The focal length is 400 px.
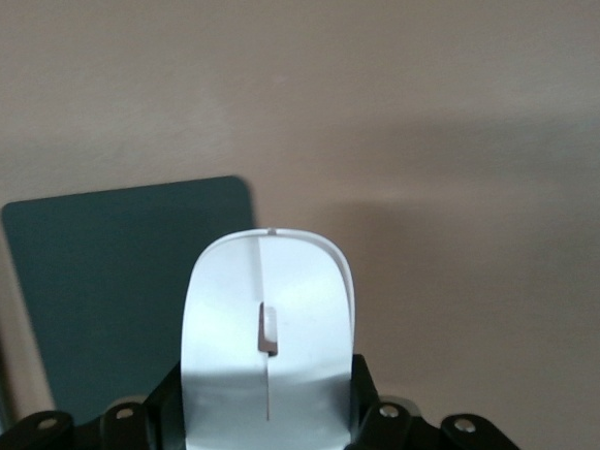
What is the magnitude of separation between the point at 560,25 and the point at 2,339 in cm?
37.9

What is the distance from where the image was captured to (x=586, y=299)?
226 millimetres

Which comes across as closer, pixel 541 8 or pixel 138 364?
pixel 541 8

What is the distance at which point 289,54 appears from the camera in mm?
214

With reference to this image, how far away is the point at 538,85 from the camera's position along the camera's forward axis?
207 mm

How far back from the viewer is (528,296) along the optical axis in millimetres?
229

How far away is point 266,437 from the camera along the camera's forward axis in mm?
137

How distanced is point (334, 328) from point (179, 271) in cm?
13.4

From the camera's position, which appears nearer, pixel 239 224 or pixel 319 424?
pixel 319 424

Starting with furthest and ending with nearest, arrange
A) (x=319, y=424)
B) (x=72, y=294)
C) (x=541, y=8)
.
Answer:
(x=72, y=294) → (x=541, y=8) → (x=319, y=424)

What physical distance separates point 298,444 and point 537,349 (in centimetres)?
17.0

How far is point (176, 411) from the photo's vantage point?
12.8 centimetres

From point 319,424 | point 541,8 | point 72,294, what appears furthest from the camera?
point 72,294

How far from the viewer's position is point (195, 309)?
0.14 m

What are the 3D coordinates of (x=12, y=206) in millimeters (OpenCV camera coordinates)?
(-177, -11, 243)

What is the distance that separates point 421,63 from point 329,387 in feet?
0.55

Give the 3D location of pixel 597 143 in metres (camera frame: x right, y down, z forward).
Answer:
(0.155, -0.042, 0.210)

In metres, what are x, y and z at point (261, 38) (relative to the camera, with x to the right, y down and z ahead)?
(-0.020, -0.099, 0.213)

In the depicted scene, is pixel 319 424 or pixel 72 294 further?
pixel 72 294

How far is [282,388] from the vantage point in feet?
0.45

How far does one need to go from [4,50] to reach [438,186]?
0.836ft

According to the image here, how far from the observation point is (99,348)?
0.26 meters

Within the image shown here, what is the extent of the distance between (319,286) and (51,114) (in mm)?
197
